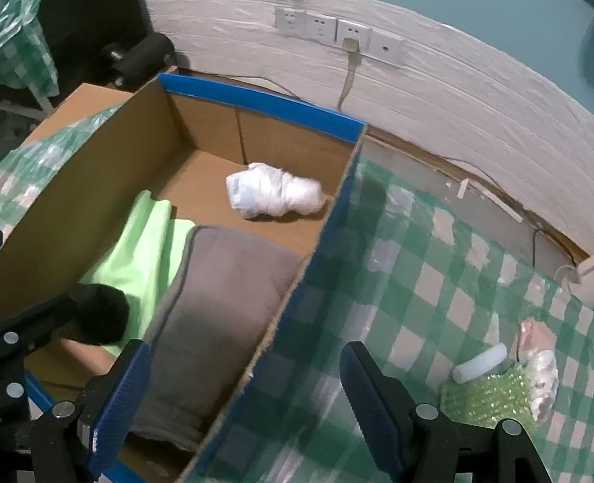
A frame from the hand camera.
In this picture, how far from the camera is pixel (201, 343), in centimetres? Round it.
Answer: Close to 22 cm.
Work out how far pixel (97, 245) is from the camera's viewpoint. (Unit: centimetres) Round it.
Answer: Maybe 30 cm.
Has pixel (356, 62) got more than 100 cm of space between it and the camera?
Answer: No.
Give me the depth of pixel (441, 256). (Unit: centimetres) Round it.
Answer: Maybe 31 cm.
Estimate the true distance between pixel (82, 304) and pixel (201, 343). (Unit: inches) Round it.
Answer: Just about 4 in.
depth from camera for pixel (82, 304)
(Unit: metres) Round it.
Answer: About 0.22 m from the camera.
